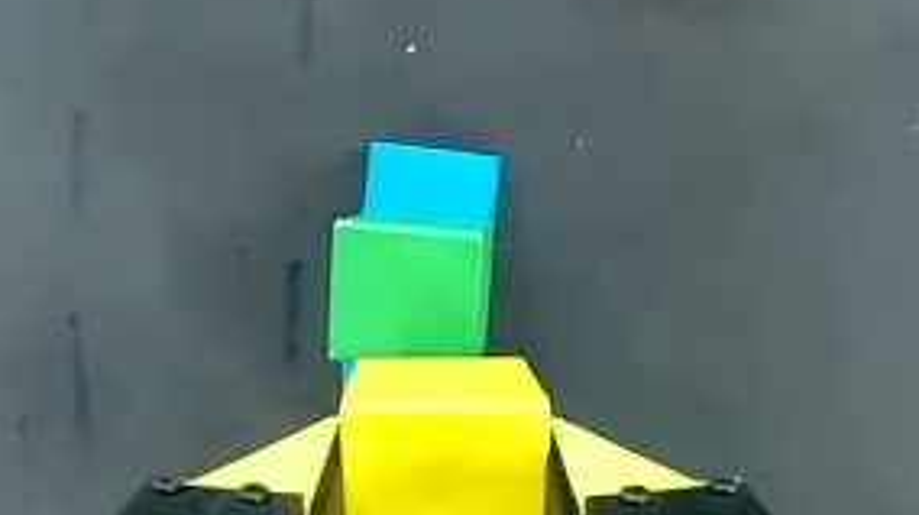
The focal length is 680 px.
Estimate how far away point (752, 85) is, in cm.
17.9
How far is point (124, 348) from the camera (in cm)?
20.7
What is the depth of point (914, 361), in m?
0.169
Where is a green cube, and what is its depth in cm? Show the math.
Position in the image: (406, 283)
Opposite edges: (332, 288), (488, 296)
Apparent size = sqrt((488 - 332)**2 + (296 - 288)**2) = 156 px
Real size ~ 3.1 cm
Distance from the camera = focal length * real size / apparent size = 680 * 3.1 / 156 = 13.5 cm
